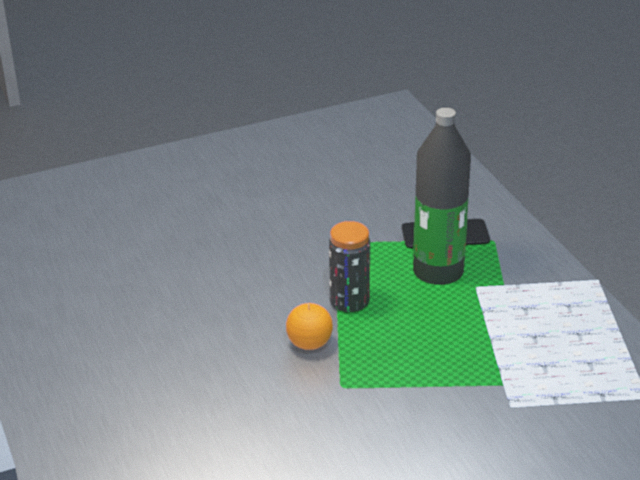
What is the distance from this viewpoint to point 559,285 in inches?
86.64

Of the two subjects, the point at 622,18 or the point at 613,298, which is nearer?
the point at 613,298

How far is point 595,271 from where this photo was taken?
12.486 ft

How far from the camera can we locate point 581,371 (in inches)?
79.60

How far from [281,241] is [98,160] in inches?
18.15

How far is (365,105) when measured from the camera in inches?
106.75

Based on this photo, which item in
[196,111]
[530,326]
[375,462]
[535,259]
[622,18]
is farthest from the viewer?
[622,18]

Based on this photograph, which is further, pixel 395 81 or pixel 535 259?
pixel 395 81

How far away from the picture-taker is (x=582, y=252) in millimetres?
3883

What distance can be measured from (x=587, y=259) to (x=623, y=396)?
191.8 cm

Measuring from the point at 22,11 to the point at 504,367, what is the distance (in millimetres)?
3760

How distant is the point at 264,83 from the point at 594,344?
286.4cm

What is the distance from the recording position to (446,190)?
2.10 meters

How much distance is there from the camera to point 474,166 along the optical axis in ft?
8.24

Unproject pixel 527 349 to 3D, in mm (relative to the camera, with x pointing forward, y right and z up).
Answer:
(2066, 330, -174)

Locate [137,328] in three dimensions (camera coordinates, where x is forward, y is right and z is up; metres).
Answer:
(2.125, -0.298, -0.145)

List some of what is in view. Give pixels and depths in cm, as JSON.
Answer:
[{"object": "jar", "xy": [349, 266], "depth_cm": 208.7}]

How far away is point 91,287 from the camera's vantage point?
87.26 inches
